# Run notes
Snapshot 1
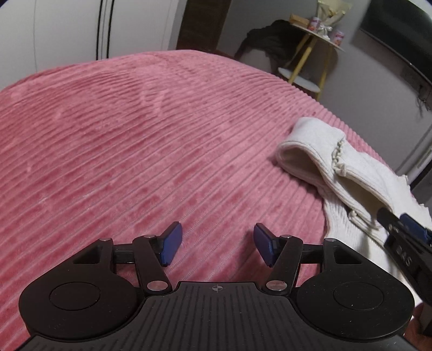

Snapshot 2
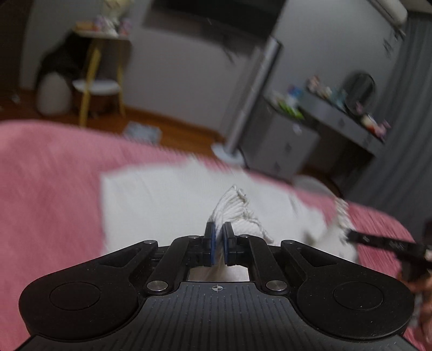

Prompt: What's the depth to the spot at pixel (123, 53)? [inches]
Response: Maybe 50.9 in.

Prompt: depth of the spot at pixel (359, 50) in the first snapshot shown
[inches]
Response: 41.1 in or so.

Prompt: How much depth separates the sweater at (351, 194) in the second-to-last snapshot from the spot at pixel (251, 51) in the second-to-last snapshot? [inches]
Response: 47.4 in.

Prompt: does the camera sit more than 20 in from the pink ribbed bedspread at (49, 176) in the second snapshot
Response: No.

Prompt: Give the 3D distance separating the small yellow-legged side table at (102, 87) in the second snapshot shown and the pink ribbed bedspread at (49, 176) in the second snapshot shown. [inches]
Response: About 51.4 in.

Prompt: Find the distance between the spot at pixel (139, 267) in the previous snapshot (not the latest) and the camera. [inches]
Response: Maybe 2.8 in.

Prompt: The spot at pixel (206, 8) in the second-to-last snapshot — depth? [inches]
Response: It's roughly 75.5 in from the lens.

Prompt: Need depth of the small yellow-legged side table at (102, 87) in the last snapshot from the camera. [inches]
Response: The small yellow-legged side table at (102, 87) in the last snapshot sits about 48.0 in away.

